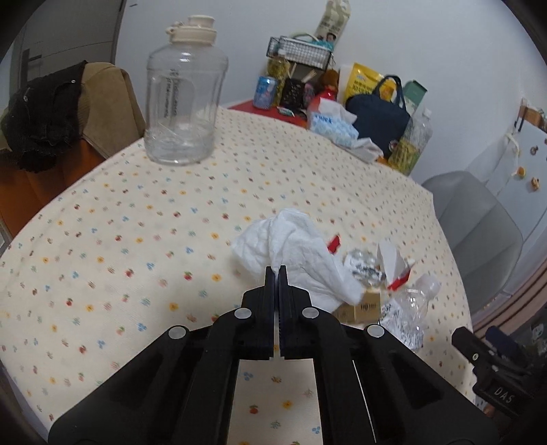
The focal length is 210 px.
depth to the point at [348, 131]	52 cm
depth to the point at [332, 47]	61 cm
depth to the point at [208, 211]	24 cm
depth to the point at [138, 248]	17 cm
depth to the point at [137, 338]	12 cm
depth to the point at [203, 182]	27 cm
